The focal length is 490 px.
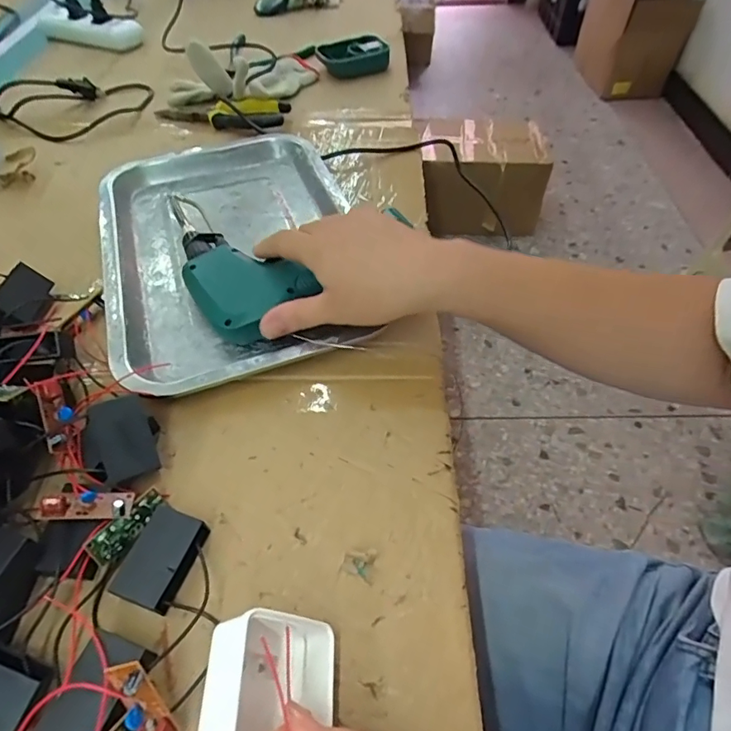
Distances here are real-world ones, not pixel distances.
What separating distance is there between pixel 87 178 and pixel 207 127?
0.483 ft

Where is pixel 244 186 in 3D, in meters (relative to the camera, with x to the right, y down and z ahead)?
(-0.124, -0.183, 0.507)

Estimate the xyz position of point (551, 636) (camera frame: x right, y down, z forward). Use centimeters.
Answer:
(14.2, 20.6, 37.7)

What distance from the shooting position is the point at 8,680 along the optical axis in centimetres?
21.8

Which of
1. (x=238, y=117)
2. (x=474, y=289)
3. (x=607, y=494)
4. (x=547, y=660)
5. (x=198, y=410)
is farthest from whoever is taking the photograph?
(x=607, y=494)

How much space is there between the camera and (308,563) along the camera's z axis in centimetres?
27.0

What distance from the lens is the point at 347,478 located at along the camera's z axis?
0.30 meters

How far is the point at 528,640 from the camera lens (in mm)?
379

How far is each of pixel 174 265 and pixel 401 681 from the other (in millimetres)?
349

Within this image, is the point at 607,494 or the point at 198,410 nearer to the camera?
the point at 198,410

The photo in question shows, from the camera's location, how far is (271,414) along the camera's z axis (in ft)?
1.08

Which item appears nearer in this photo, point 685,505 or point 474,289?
point 474,289

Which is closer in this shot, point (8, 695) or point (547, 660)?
point (8, 695)

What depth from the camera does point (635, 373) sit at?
0.33 meters

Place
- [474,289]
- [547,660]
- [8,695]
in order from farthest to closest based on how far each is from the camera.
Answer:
[547,660], [474,289], [8,695]

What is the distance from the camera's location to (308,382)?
0.34 m

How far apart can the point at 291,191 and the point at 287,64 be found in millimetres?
273

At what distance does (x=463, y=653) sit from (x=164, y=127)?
1.998ft

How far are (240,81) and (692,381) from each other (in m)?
0.56

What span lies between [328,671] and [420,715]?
4.7 centimetres

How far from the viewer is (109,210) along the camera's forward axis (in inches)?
17.59

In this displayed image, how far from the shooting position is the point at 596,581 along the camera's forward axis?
402 millimetres

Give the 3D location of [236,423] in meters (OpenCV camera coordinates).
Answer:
(-0.085, 0.039, 0.327)
